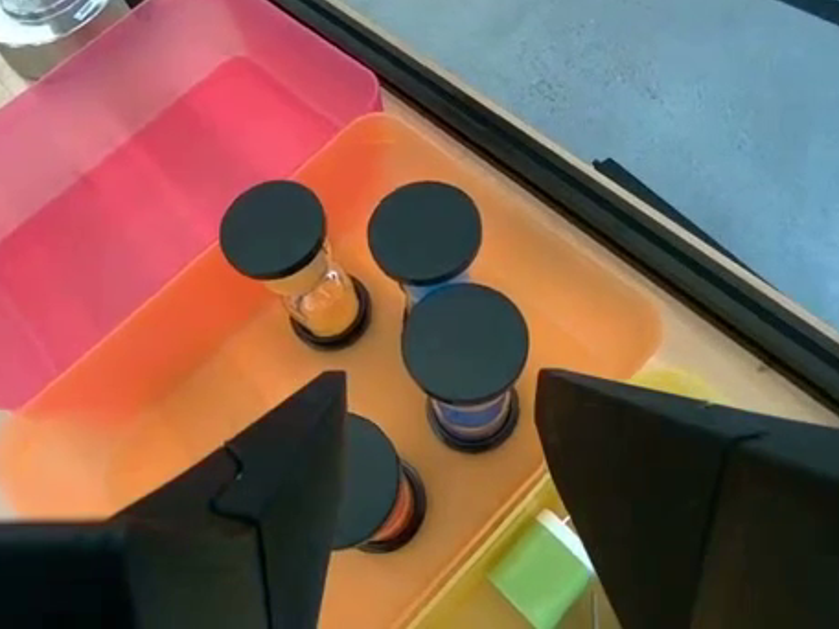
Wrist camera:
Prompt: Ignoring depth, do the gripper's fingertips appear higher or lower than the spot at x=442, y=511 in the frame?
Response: higher

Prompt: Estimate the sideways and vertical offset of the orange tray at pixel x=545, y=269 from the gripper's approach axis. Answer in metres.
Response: 0.066 metres right and 0.037 metres down

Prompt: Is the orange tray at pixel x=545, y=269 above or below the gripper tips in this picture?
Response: above

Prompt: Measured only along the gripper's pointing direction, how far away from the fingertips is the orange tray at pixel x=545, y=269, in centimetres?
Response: 19.1 centimetres

